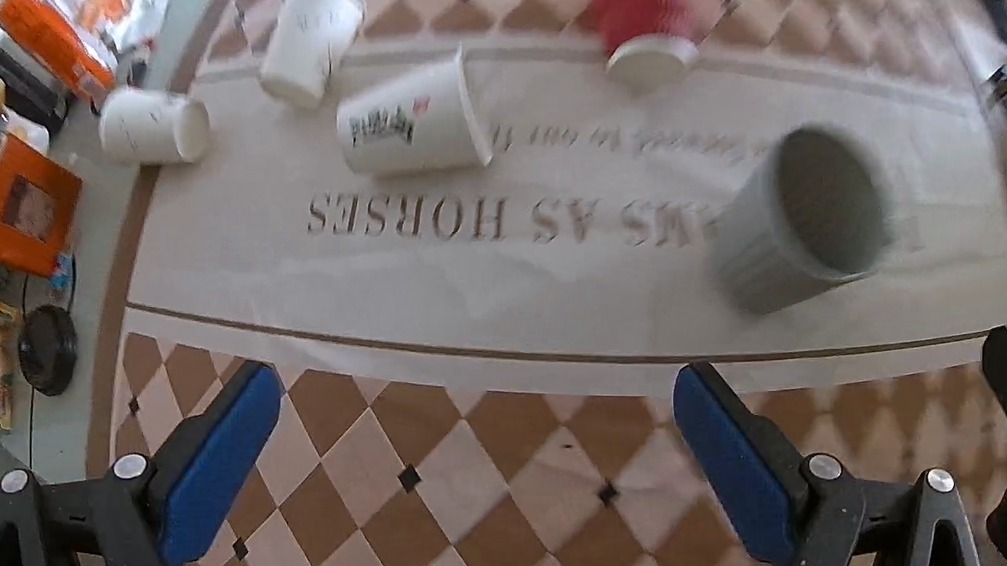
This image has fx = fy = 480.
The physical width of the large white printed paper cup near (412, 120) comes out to 6.4 cm.
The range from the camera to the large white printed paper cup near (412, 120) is 28.6 cm.
